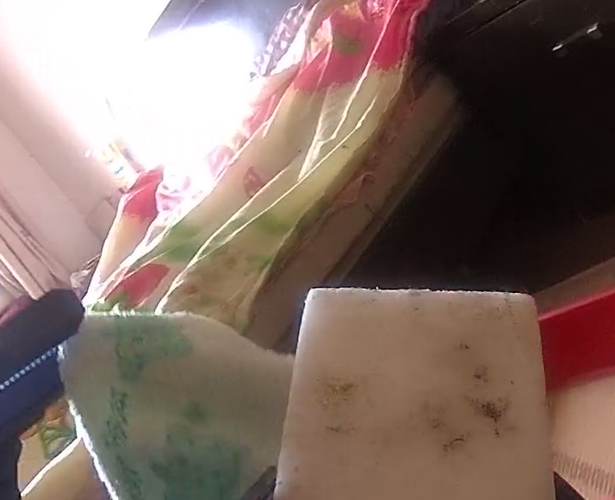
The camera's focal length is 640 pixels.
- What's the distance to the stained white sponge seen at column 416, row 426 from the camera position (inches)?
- 4.4 in
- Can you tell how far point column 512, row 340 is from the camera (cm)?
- 12.3 cm
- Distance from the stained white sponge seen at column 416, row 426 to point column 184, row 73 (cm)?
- 207.2 cm
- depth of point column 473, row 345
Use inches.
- 4.9 in
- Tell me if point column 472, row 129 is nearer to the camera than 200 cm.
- yes
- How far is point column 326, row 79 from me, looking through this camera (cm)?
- 120.9 cm
